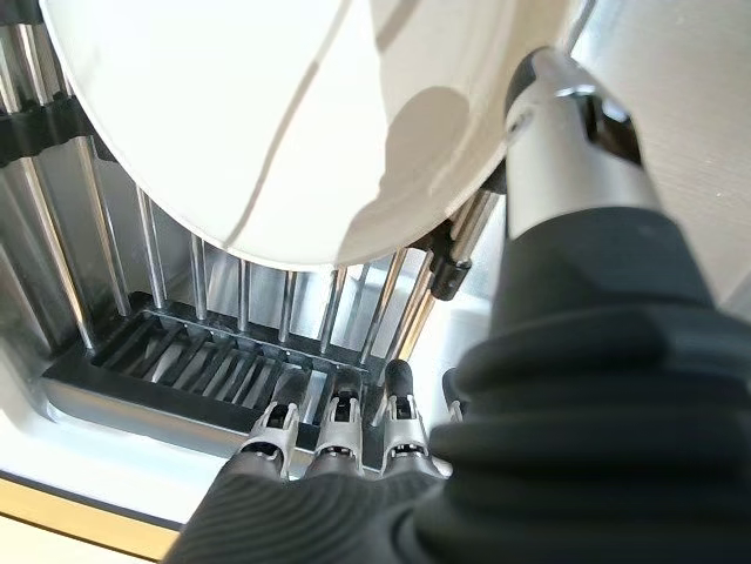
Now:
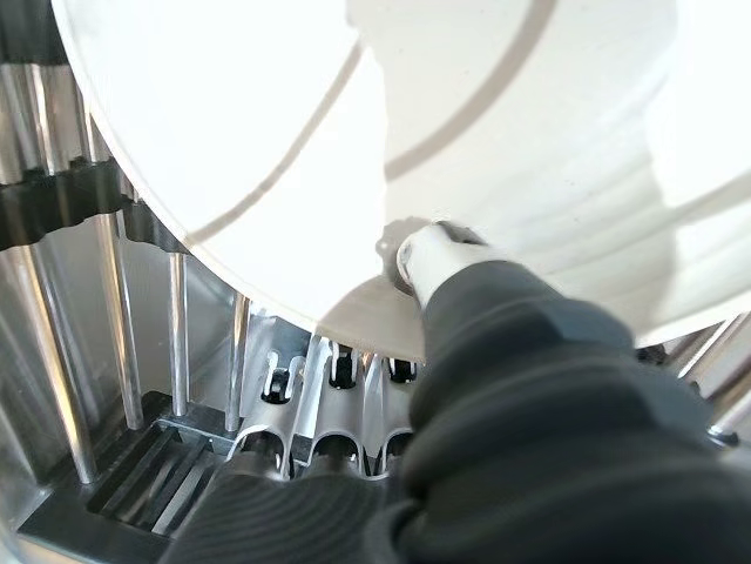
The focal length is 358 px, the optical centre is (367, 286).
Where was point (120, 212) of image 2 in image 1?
[92, 137]
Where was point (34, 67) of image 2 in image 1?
[24, 26]
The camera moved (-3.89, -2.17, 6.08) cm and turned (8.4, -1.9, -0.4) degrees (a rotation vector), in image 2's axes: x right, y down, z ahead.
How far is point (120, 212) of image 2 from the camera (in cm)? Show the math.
In image 1: (92, 137)
Lens distortion: small
Corrected for the turn = (92, 137) rotated by (-8.4, 1.9, 0.4) degrees = (124, 196)
Parallax in y = 196 - 212 = -16 px
Pixels from centre = 196 - 286 = -90 px
Depth = (focal length × move down - pixels from centre × move ahead) / parallax = (358 × (-2.17) - (-90) × 6.08) / (-16) = (-776.86 - (-547.2)) / (-16) = -229.66 / (-16) = 14.4 cm
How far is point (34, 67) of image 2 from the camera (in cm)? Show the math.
In image 1: (24, 26)
Lens distortion: small
Corrected for the turn = (24, 26) rotated by (-8.4, 1.9, 0.4) degrees = (75, 103)
Parallax in x = 75 - 34 = 41 px
Pixels from centre = 75 - 367 = -292 px
Depth = (focal length × move right - pixels from centre × move ahead) / parallax = (358 × (-3.89) - (-292) × 6.08) / 41 = (-1392.62 - (-1775.36)) / 41 = 382.74 / 41 = 9.3 cm
